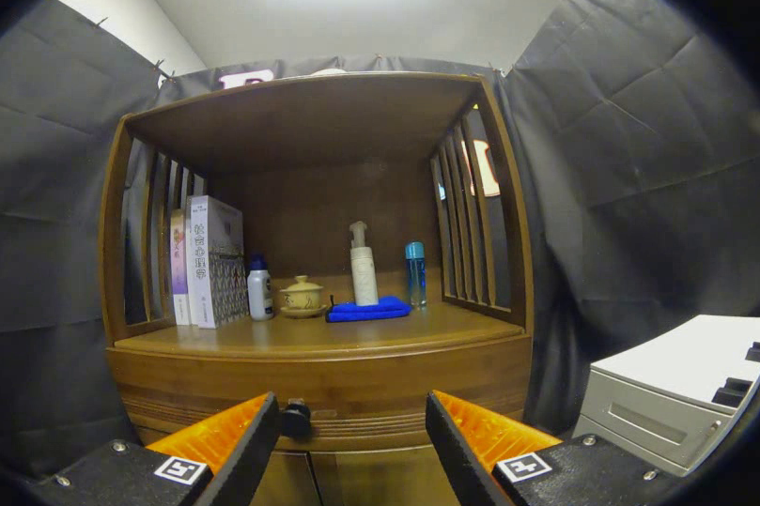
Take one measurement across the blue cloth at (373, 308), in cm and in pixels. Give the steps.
Real size ≈ 12.8 cm
Edge pixels: (329, 313), (408, 305)
Size in the image = √((408 - 329)² + (313 - 305)²) = 79 px
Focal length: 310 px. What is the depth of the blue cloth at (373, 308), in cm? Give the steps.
Distance from the camera = focal length × real size / size in the image = 310 × 12.8 / 79 = 50.2 cm
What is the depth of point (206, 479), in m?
0.06
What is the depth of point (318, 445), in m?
0.30
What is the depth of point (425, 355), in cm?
30.6
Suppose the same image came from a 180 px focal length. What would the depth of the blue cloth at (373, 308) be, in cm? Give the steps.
Distance from the camera = focal length × real size / size in the image = 180 × 12.8 / 79 = 29.2 cm
